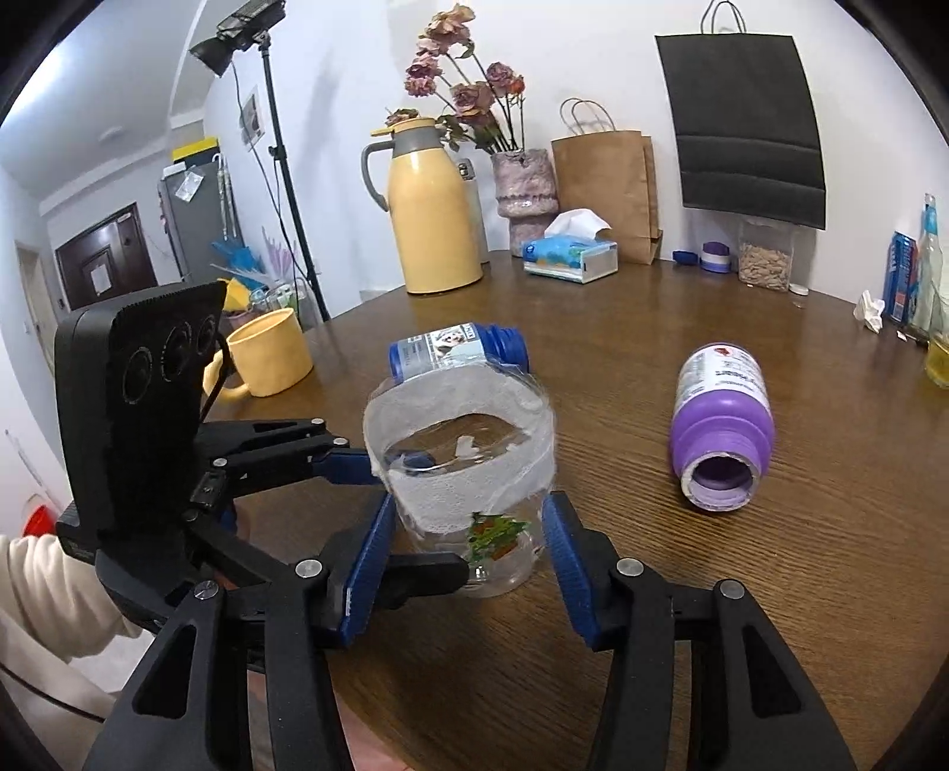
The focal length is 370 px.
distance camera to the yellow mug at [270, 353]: 37 cm
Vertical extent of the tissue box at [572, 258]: 6 cm
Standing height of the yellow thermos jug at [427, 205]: 29 cm
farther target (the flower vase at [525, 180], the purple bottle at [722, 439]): The flower vase
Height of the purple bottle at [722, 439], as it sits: 6 cm
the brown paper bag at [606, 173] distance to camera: 56 cm
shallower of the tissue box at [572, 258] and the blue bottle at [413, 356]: The blue bottle
